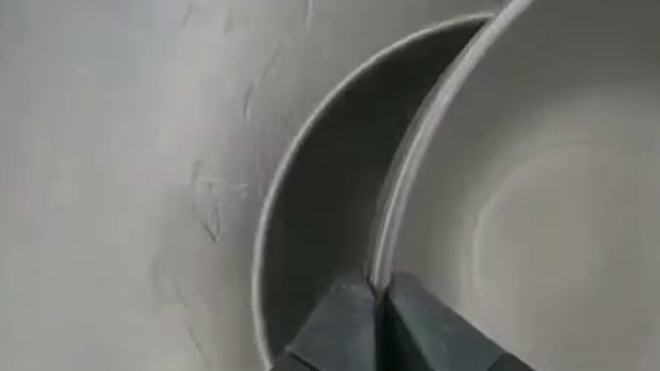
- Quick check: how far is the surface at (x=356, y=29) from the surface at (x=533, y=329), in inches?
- 5.9 in
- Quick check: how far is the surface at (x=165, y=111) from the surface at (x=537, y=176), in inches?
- 6.2 in
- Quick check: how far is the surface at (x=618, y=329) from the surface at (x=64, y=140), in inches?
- 8.3 in
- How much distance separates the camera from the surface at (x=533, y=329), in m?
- 0.159 m
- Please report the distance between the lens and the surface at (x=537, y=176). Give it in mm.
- 157 mm
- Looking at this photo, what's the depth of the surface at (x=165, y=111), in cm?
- 25.4 cm
